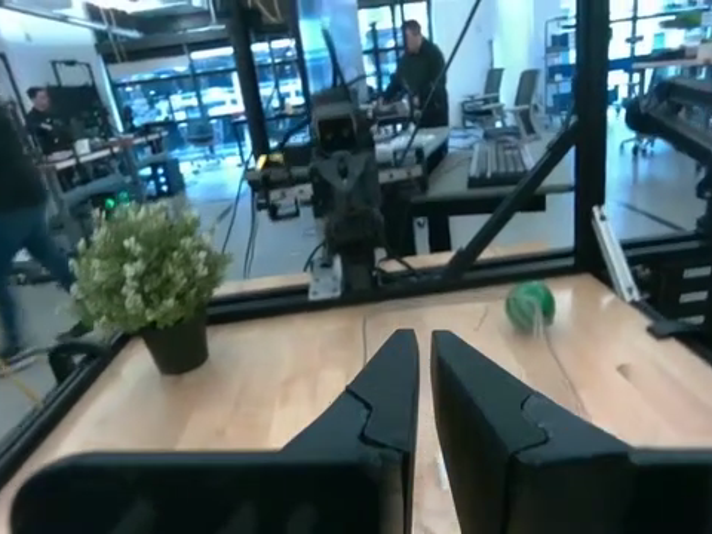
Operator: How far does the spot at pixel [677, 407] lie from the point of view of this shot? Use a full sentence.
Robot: The spot at pixel [677, 407] appears at a camera distance of 17.4 in.
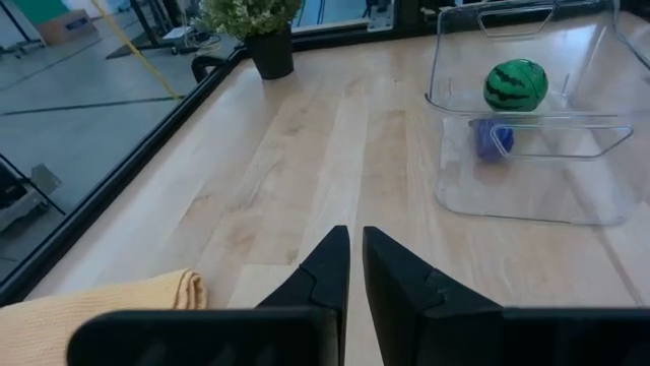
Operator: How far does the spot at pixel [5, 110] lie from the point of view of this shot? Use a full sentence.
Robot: The spot at pixel [5, 110] appears at a camera distance of 140.5 in.
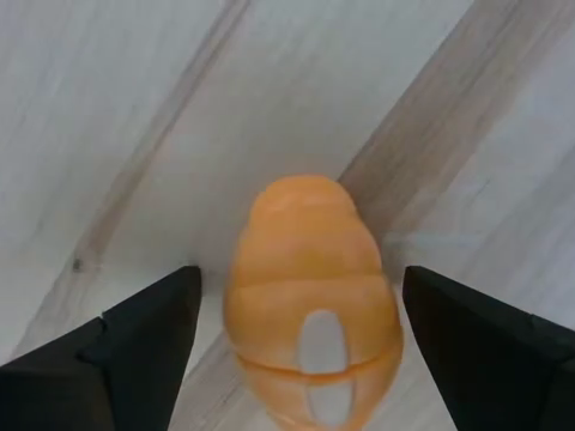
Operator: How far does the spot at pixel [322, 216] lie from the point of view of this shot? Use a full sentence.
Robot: The spot at pixel [322, 216] appears at a camera distance of 3.5 in.
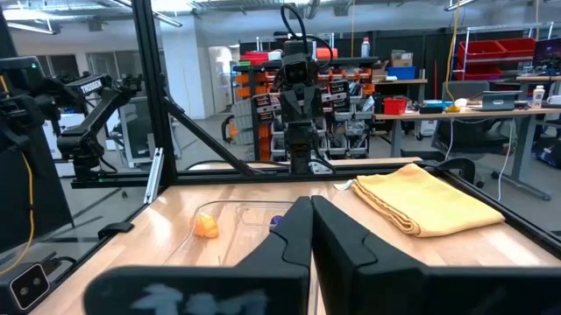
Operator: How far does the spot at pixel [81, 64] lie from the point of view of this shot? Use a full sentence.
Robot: The spot at pixel [81, 64] appears at a camera distance of 141.8 in.
